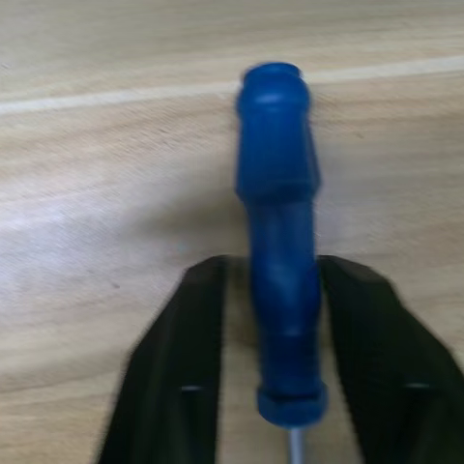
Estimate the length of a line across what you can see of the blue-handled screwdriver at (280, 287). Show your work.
Actual size ≈ 8.9 cm
Edge pixels: (274, 63), (285, 426)
Apparent size = √((285 − 274)² + (426 − 63)²) = 363 px
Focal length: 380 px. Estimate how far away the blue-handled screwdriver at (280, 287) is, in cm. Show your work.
Distance = focal length × actual size ÷ apparent size = 380 × 8.9 ÷ 363 = 9.3 cm
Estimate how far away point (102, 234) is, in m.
0.109
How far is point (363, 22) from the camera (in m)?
0.109
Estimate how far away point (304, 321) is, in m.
0.092
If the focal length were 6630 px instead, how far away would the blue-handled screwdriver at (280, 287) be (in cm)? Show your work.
Distance = focal length × actual size ÷ apparent size = 6630 × 8.9 ÷ 363 = 162.6 cm
